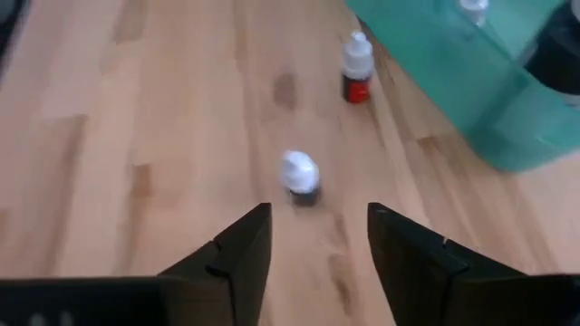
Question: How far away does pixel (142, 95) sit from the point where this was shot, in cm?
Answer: 23.0 cm

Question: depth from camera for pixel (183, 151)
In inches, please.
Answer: 8.0 in

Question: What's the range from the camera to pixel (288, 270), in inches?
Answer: 6.3 in

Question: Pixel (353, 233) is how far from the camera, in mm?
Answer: 163 mm

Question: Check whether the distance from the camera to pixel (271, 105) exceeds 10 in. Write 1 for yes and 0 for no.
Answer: 0

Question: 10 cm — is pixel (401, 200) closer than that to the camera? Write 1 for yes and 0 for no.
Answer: 0

